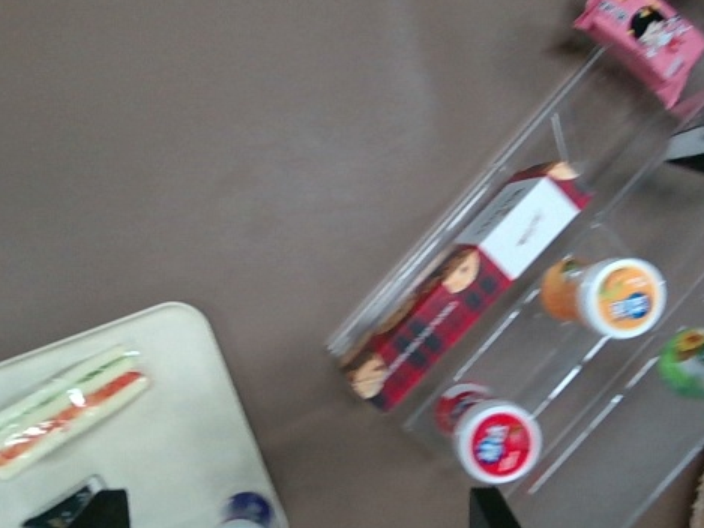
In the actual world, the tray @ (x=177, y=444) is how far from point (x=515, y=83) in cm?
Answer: It comes to 47 cm.
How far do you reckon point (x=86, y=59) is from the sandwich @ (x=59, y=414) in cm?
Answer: Roughly 32 cm.
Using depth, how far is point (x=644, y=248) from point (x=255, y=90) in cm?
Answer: ~41 cm
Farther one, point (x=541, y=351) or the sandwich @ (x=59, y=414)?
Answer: Probably point (x=541, y=351).
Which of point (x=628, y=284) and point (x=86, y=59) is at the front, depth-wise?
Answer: Point (x=628, y=284), I think.
